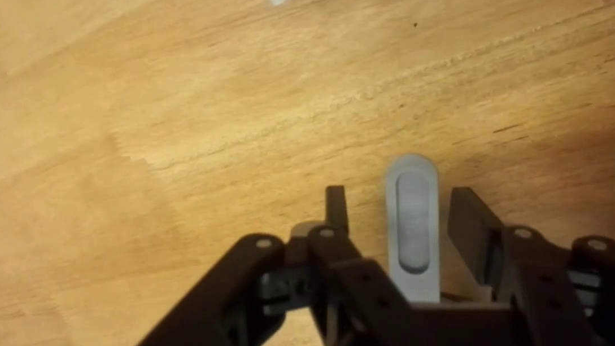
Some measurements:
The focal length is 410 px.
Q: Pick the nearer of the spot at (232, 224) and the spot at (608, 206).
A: spot at (608, 206)
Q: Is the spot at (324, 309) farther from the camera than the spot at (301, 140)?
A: nope
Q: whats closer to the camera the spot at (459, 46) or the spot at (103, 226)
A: spot at (459, 46)
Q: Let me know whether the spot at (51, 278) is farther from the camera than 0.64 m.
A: nope
